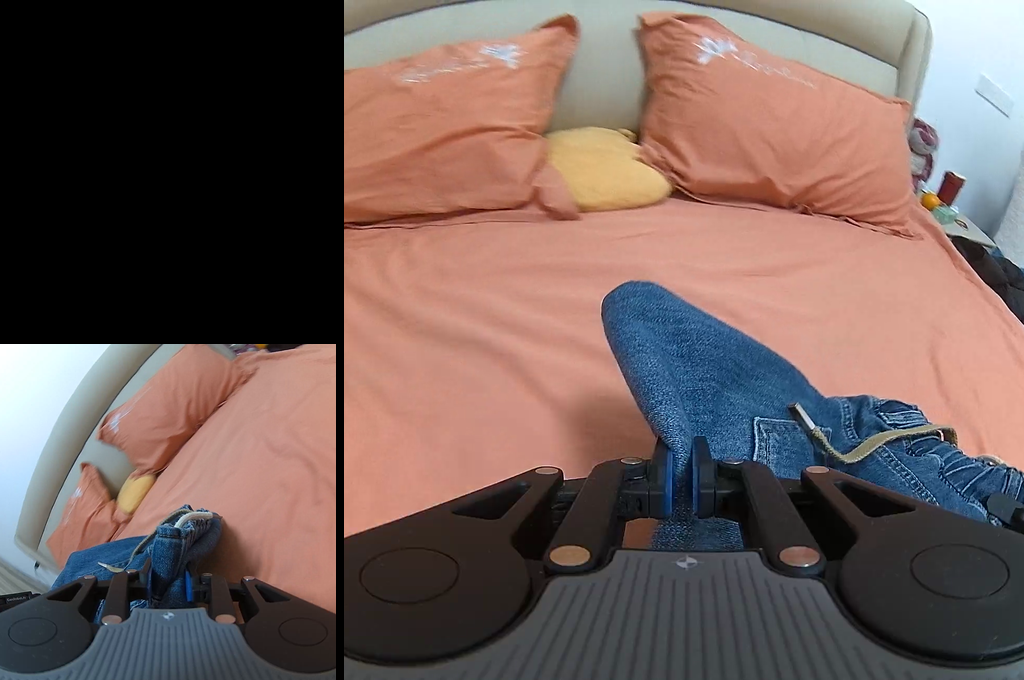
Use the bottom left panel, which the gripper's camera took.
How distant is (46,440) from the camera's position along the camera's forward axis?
2.981ft

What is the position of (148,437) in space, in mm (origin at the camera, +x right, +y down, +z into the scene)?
(-78, -291, 705)

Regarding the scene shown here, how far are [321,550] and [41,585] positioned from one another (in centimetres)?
214.3

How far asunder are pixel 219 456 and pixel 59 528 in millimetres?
945

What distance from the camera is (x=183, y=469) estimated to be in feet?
1.827

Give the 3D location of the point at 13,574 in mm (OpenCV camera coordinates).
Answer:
(-1536, 602, 1361)

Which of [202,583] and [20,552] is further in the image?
[20,552]

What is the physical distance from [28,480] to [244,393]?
1.359 m

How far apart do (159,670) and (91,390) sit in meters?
1.110

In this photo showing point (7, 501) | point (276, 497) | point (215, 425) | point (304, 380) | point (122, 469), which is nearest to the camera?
point (276, 497)

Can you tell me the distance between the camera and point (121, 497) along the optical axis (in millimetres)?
859

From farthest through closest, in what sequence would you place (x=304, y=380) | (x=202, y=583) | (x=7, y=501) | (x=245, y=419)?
1. (x=7, y=501)
2. (x=245, y=419)
3. (x=304, y=380)
4. (x=202, y=583)

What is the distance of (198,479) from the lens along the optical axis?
0.443 m

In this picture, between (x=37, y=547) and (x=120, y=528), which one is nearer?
(x=120, y=528)

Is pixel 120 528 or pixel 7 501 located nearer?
pixel 120 528

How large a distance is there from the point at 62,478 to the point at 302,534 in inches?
46.80

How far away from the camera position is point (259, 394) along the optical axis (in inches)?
15.86

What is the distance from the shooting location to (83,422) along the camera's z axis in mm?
887

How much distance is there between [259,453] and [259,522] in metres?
0.142

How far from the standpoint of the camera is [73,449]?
95.5cm

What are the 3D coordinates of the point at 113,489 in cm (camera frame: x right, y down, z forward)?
(-29.3, -12.4, 99.4)

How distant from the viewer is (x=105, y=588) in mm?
85

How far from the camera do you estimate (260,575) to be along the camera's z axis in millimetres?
188
